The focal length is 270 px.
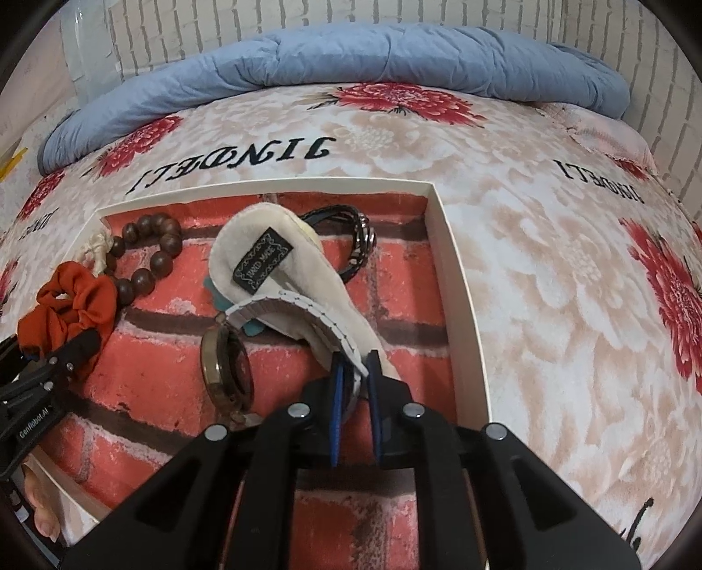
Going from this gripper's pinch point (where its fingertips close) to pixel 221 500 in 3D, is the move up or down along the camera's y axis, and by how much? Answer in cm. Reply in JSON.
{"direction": "down", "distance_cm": 1.6}

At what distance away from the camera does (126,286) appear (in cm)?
14.5

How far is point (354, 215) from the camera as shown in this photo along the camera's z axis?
177mm

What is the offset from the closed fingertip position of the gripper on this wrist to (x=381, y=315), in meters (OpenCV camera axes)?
(0.016, -0.021, 0.023)

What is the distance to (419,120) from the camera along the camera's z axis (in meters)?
0.309

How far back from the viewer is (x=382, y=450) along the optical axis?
0.064 meters

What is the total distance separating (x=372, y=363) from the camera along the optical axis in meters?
0.106

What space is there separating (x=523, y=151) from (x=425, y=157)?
17.9 cm

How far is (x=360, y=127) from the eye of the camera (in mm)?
292

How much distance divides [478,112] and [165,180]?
0.501 meters

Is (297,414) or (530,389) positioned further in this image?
(530,389)

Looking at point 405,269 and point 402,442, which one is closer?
point 402,442

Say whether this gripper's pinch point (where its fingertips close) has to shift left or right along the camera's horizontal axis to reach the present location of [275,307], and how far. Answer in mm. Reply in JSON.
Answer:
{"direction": "left", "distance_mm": 36}

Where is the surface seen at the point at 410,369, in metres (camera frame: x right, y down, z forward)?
(0.031, 0.043, 0.135)

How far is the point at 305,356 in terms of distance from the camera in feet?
0.454

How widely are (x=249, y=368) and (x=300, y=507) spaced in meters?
0.075

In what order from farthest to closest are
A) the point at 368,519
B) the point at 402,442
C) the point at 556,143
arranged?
the point at 556,143, the point at 368,519, the point at 402,442

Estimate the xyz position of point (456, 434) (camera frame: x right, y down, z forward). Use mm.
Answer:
(31, 44, 68)

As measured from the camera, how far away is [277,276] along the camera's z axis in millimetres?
127

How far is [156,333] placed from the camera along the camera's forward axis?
0.464 feet

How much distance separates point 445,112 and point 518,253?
307 millimetres

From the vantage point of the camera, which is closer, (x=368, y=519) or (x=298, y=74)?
(x=368, y=519)

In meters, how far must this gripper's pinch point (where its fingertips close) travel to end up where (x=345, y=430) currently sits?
0.035

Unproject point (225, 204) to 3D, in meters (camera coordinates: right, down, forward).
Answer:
(-0.099, -0.066, 0.190)

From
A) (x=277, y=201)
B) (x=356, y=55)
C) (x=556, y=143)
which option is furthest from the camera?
(x=356, y=55)

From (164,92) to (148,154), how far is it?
0.930ft

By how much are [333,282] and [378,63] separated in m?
0.556
